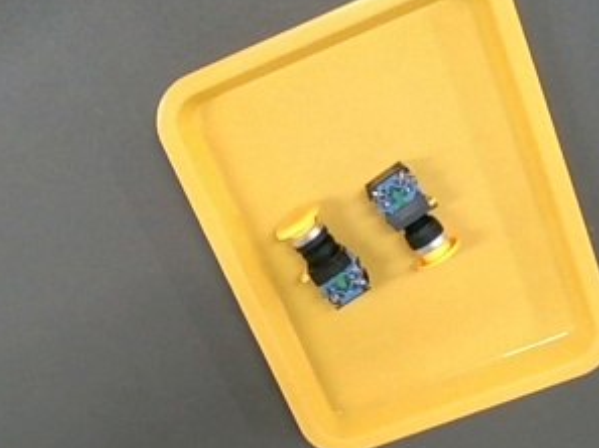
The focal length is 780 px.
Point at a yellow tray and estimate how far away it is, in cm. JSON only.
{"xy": [416, 75], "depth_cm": 57.5}
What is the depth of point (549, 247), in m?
0.614
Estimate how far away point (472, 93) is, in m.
0.578
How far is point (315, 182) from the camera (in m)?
0.606
